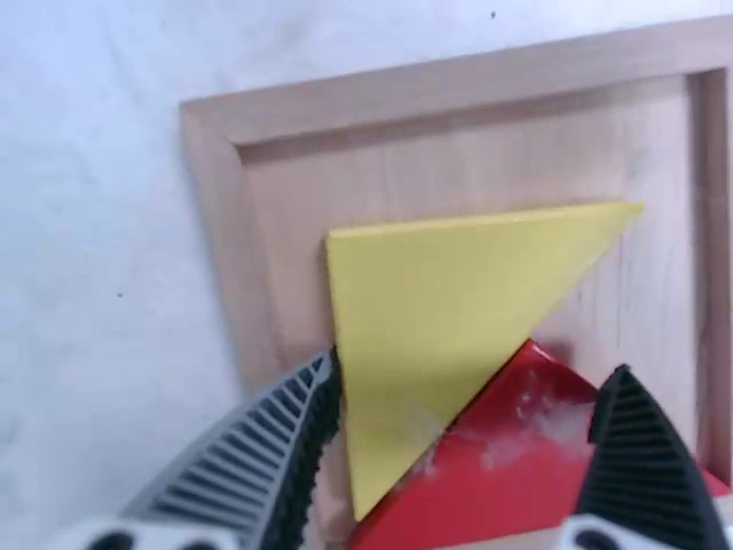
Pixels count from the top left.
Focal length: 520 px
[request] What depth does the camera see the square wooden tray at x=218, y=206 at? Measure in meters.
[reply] 0.113 meters
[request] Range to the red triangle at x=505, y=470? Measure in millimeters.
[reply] 131 millimeters
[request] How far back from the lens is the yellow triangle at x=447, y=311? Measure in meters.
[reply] 0.117 meters
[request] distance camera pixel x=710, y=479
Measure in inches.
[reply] 5.4 inches
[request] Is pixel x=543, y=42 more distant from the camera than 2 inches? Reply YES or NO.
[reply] YES
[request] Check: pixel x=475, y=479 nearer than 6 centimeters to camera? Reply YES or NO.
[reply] NO
